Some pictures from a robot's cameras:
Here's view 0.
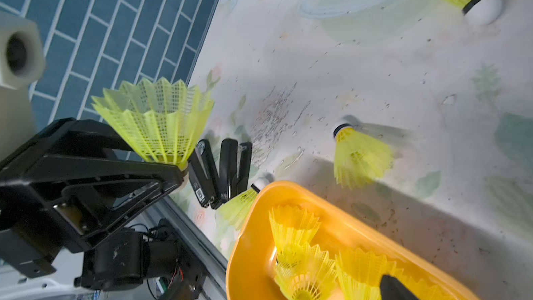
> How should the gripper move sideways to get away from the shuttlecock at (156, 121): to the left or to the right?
Right.
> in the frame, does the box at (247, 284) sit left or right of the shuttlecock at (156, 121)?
Right.
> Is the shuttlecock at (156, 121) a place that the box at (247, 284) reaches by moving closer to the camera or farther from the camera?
Closer.
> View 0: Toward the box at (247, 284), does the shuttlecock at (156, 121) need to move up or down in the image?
Down.
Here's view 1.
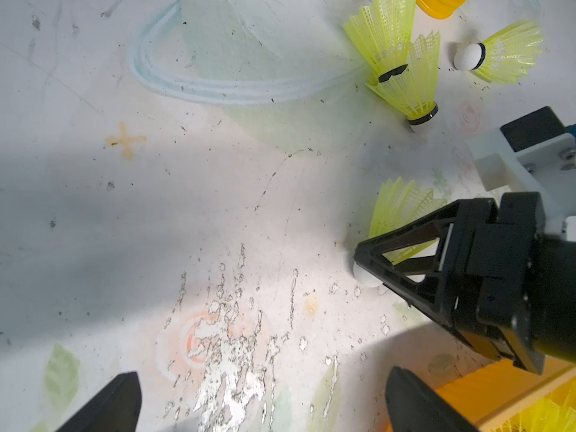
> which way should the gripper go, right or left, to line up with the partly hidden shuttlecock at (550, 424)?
Right.
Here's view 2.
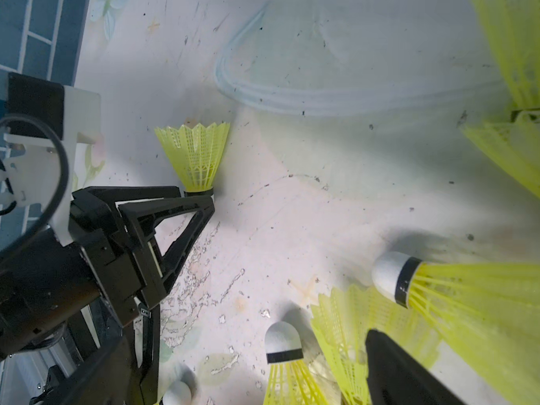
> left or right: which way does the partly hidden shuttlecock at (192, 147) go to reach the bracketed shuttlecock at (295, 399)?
Right.
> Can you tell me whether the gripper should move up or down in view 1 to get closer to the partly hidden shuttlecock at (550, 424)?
Down.
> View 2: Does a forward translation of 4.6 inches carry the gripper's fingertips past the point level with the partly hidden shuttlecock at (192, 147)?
No.
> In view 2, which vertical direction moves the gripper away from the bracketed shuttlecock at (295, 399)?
Up.
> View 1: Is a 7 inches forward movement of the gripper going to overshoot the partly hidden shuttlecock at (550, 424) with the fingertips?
Yes.
